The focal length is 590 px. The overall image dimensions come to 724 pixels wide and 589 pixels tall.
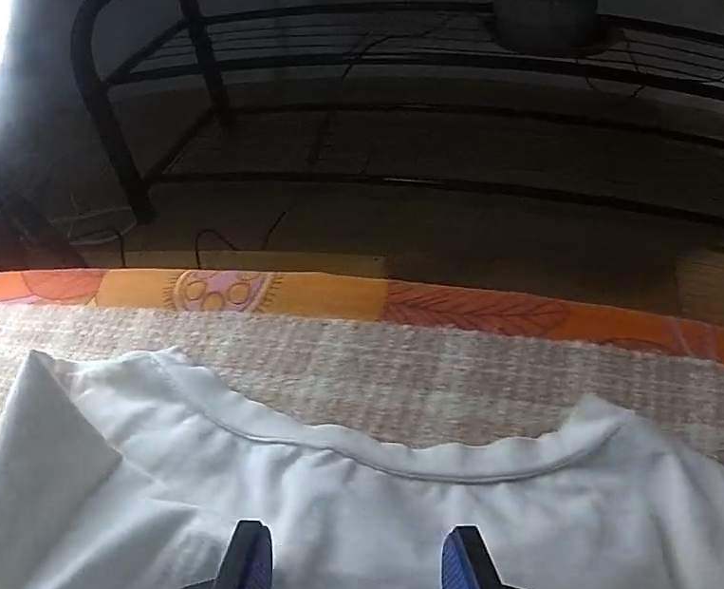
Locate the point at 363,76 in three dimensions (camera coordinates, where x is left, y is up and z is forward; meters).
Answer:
(-0.005, 0.425, 1.083)

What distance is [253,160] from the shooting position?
93.5cm

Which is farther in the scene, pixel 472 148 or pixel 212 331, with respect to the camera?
pixel 472 148

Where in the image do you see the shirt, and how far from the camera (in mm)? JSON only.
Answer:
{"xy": [362, 580], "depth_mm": 144}

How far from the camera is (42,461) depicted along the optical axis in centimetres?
17.4

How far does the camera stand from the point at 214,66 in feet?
2.451

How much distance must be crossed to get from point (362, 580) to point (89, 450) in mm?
109

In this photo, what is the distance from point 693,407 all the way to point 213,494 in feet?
0.566

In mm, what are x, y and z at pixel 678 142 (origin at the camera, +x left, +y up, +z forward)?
(-523, 270, 855)

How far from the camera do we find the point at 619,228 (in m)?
0.731

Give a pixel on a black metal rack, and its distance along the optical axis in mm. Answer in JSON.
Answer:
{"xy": [532, 105], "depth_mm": 947}

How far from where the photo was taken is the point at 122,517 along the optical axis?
161 mm

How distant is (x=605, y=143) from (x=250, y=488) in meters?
0.857

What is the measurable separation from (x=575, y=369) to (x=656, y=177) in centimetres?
72.8

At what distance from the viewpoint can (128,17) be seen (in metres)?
1.089

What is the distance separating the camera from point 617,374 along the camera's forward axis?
198mm

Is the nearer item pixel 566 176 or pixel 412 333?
pixel 412 333

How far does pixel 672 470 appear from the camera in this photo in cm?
15.6

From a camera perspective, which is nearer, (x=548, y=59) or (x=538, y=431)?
(x=538, y=431)
